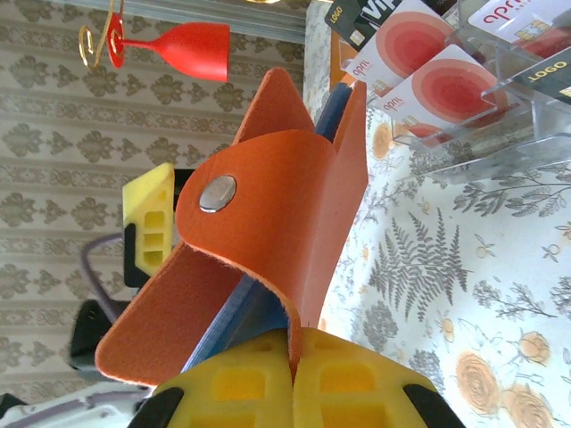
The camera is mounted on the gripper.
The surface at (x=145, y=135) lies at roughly 29.6 inches from the camera.
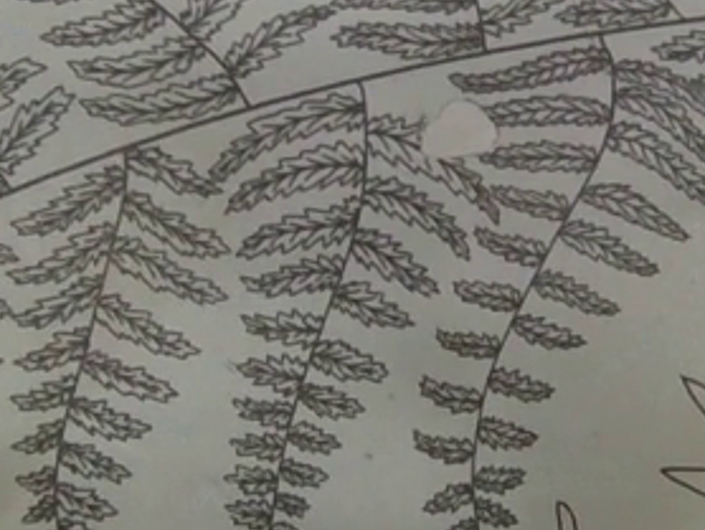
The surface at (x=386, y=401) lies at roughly 4.0 inches from the camera.
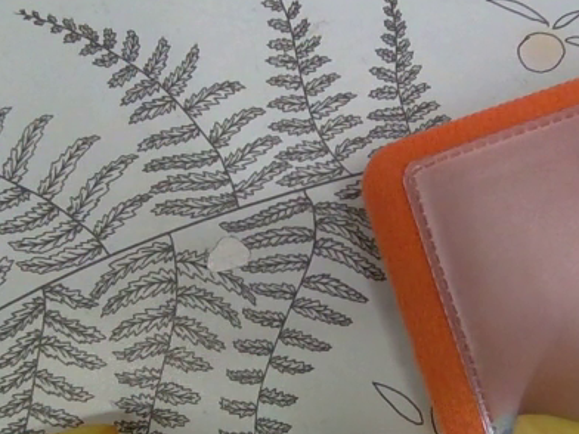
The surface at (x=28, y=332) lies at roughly 4.0 inches from the camera.
